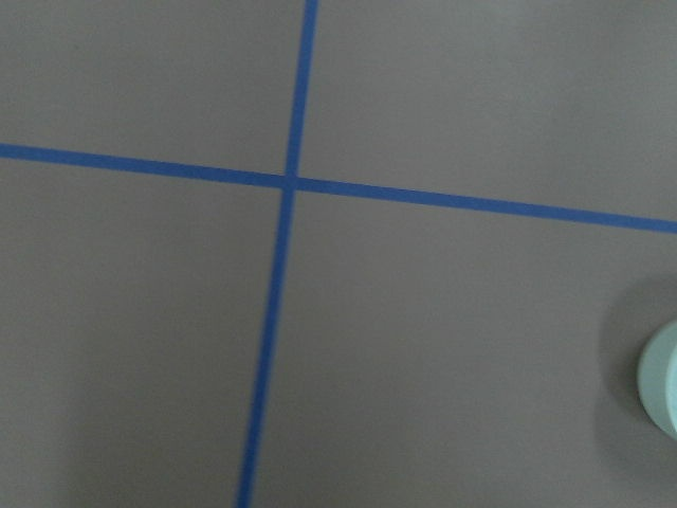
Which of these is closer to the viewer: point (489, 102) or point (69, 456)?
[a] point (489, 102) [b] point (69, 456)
b
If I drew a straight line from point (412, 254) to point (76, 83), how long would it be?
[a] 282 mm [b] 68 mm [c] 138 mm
a
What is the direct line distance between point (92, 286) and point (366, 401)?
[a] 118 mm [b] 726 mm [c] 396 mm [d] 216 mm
d
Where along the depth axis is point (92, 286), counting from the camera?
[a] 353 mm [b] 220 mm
a
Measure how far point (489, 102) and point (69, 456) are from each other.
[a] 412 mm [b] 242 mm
a
